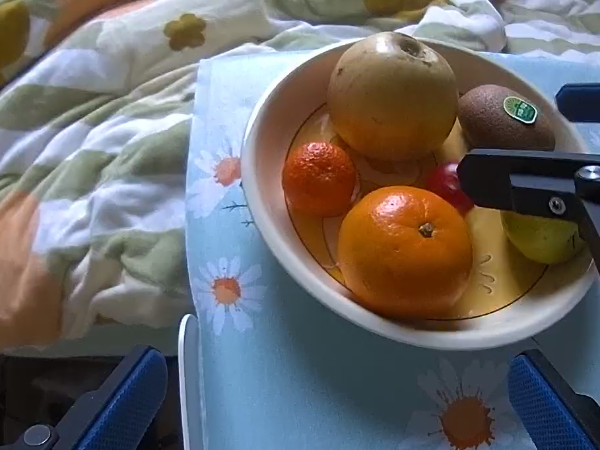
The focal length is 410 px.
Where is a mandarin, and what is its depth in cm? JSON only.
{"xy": [406, 254], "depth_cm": 15.1}
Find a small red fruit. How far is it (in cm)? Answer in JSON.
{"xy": [439, 179], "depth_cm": 20.3}
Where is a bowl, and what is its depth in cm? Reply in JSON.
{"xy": [512, 298], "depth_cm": 19.0}
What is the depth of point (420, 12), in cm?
60.1
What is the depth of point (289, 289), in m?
0.20
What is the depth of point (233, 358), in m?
0.17
